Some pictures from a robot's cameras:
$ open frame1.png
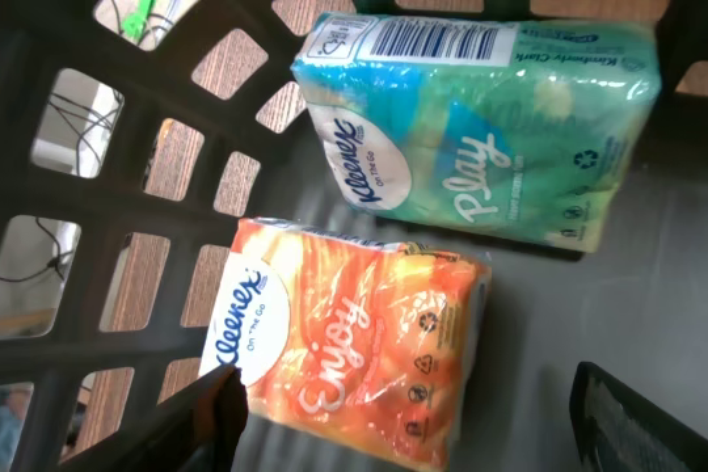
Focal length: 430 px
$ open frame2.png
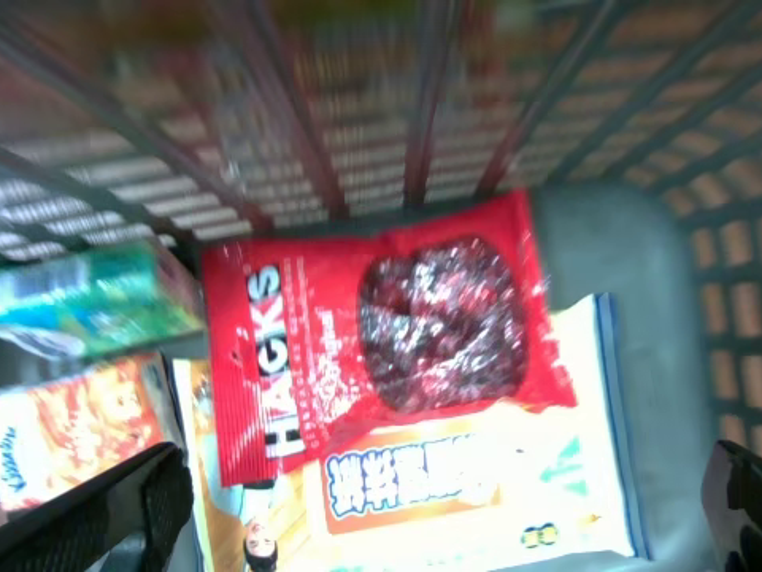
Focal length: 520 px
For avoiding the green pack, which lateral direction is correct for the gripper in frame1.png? left
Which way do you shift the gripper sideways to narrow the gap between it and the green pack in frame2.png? left
